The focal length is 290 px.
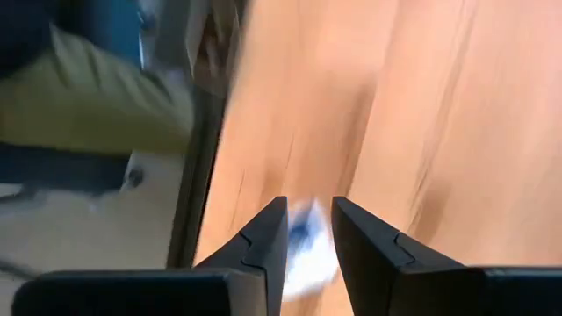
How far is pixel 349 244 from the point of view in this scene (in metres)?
0.084

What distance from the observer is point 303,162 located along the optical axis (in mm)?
190

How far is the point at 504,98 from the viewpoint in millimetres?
161

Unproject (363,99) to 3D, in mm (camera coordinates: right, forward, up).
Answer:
(48, 177, 37)

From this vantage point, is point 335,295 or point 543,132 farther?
point 335,295

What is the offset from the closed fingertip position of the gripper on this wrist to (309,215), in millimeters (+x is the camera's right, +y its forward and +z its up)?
(5, 83, -20)

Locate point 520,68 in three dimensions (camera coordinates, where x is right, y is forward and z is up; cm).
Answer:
(13.2, 15.8, 5.1)

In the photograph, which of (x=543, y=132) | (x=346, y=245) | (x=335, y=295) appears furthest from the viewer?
(x=335, y=295)

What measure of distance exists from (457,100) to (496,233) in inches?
3.27

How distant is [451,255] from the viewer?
6.88 inches

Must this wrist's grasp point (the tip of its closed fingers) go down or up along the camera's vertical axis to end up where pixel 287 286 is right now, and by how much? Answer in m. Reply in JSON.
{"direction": "down", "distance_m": 0.072}

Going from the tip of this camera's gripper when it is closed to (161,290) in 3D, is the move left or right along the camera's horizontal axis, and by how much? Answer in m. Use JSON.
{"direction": "left", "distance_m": 0.026}

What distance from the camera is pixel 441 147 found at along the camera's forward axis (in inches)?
6.72

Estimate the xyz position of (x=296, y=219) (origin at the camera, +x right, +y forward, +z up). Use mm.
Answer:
(7, 194, -41)

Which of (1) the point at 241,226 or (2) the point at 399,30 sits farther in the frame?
(1) the point at 241,226

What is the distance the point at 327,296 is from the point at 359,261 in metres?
0.136

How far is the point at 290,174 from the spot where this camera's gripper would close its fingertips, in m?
0.084

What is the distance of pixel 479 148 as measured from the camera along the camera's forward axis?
0.166 metres

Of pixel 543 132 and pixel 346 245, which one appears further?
pixel 543 132

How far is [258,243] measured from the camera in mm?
68

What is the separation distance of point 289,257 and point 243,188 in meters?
0.058

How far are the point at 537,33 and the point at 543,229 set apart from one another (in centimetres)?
11.1

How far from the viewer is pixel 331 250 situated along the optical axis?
0.191 metres

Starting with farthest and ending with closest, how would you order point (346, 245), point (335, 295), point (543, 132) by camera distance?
point (335, 295)
point (543, 132)
point (346, 245)

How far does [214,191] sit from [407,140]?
135 millimetres

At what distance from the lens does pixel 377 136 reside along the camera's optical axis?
178 mm

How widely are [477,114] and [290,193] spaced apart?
123 millimetres
